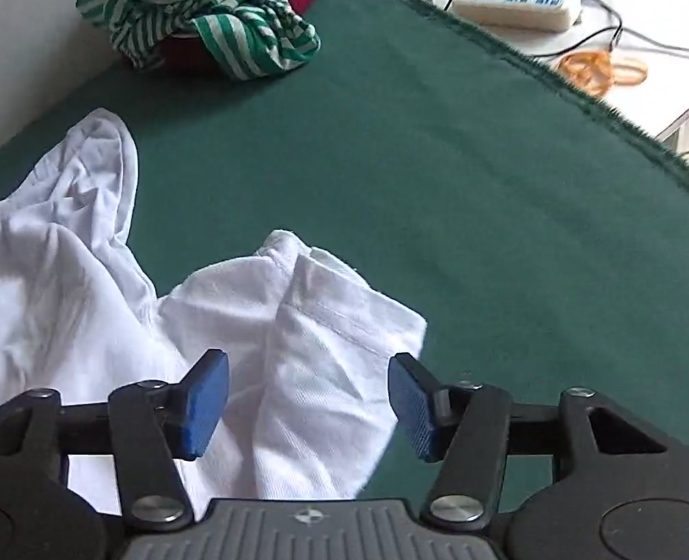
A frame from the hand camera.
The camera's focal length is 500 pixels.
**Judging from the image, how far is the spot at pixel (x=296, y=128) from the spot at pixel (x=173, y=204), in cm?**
~10.4 cm

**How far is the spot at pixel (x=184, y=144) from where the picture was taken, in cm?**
~38.9 cm

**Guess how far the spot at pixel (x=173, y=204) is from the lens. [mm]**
~346 mm

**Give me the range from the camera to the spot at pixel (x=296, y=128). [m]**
~0.350 m

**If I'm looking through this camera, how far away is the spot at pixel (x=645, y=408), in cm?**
~17.3 cm

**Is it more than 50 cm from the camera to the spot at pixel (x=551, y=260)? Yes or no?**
No

